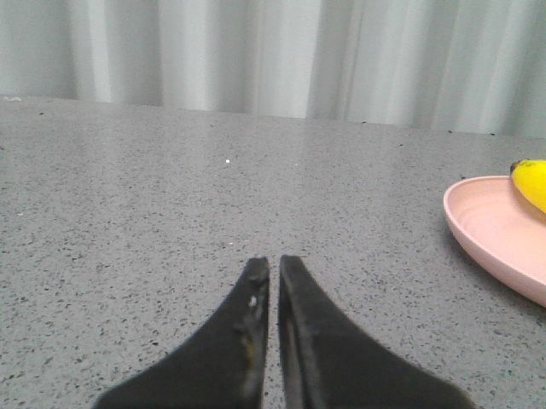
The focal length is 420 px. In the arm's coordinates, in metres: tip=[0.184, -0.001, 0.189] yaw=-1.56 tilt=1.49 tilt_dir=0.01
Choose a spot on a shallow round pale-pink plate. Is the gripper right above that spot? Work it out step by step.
Shallow round pale-pink plate: pixel (493, 221)
Where the gripper would land: below the picture
Offset right in the picture ≈ 0.198 m
Offset up in the picture ≈ 0.217 m
Picture right, in the arm's axes = (cos(yaw), sin(yaw)) = (cos(-1.56), sin(-1.56)) = (0.011, -1.000)
Picture up, in the arm's axes = (-sin(yaw), cos(yaw)) = (1.000, 0.011)
Move = offset right × picture right + offset up × picture up = 0.198 × (0.011, -1.000) + 0.217 × (1.000, 0.011) = (0.219, -0.196) m
Target = tip + move = (0.184, -0.001) + (0.219, -0.196) = (0.403, -0.197) m
Distance to move = √(0.219² + (-0.196)²) = 0.294 m
Lined up (within 0.02 m)? 0.294 ≥ 0.02, so no
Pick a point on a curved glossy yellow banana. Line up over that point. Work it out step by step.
Curved glossy yellow banana: pixel (527, 172)
Where the gripper would land: below the picture
Offset right in the picture ≈ 0.225 m
Offset up in the picture ≈ 0.239 m
Picture right, in the arm's axes = (cos(yaw), sin(yaw)) = (cos(-1.56), sin(-1.56)) = (0.011, -1.000)
Picture up, in the arm's axes = (-sin(yaw), cos(yaw)) = (1.000, 0.011)
Move = offset right × picture right + offset up × picture up = 0.225 × (0.011, -1.000) + 0.239 × (1.000, 0.011) = (0.241, -0.222) m
Target = tip + move = (0.184, -0.001) + (0.241, -0.222) = (0.425, -0.223) m
Distance to move = √(0.241² + (-0.222)²) = 0.328 m
Lined up to begin with (within 0.02 m)? 0.328 ≥ 0.02, so no
